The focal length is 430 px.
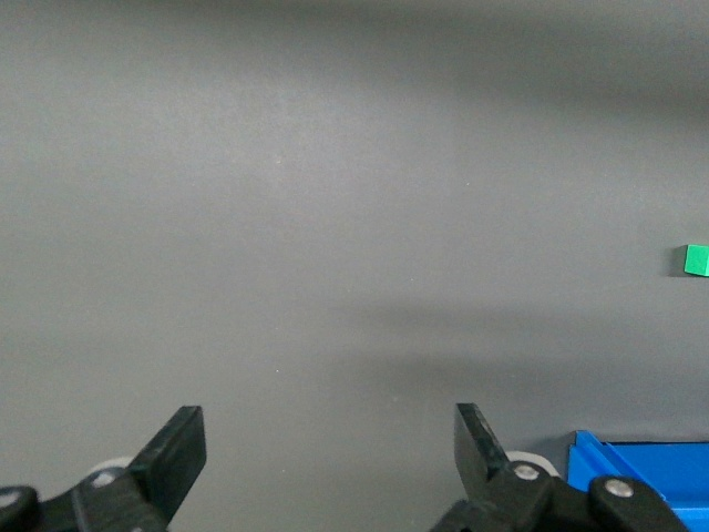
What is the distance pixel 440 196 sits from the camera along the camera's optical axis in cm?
52.8

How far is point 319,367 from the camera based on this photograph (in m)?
0.562

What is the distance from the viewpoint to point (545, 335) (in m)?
0.552

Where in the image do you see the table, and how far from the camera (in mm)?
(330, 443), 574 mm

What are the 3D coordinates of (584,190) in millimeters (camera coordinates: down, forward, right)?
(-100, 527, 279)

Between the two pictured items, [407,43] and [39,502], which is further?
[407,43]

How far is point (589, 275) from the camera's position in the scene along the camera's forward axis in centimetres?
54.3

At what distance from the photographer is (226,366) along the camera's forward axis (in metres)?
0.560

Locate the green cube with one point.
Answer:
(696, 259)

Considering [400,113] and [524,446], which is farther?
[524,446]

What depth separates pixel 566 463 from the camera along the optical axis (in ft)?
1.889

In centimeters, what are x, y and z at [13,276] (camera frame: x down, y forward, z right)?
(0.7, 54.6, -44.1)

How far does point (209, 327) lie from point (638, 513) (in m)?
0.527

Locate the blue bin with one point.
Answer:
(644, 471)

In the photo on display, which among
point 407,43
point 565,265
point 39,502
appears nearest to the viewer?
point 39,502

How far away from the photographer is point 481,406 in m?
0.565

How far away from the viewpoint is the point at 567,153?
52.0cm

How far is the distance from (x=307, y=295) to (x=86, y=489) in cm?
44.9

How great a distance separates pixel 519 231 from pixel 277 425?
401 mm

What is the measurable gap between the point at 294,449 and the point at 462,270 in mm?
326
